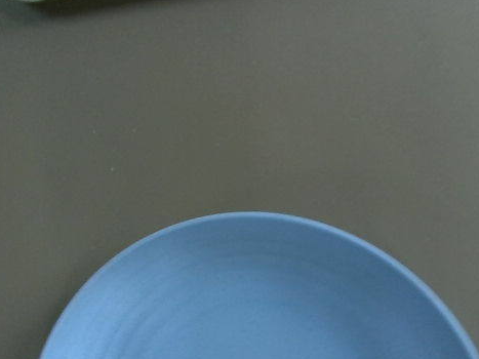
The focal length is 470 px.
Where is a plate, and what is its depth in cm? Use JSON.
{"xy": [248, 313], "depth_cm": 24.2}
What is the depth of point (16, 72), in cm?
27.5
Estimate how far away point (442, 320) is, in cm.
21.1
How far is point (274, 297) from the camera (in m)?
0.240
